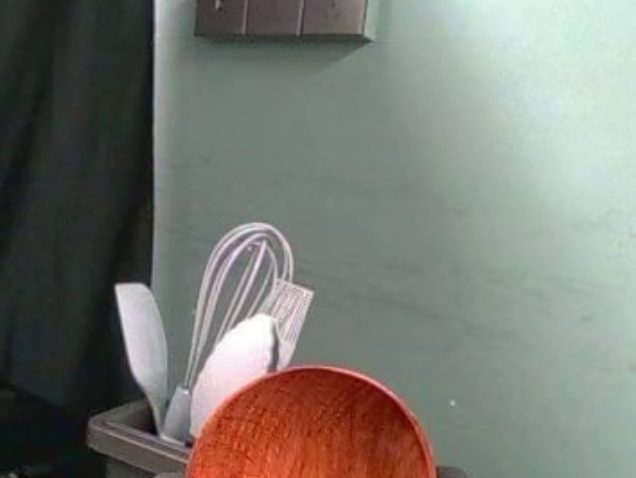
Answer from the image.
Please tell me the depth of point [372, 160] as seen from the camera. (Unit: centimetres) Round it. About 91 centimetres
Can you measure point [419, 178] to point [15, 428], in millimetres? About 546 millimetres
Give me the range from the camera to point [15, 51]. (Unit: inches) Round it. About 35 inches
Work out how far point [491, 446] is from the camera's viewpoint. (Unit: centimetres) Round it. About 86 centimetres
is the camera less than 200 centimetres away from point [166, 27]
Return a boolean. True
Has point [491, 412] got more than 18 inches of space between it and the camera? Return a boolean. True
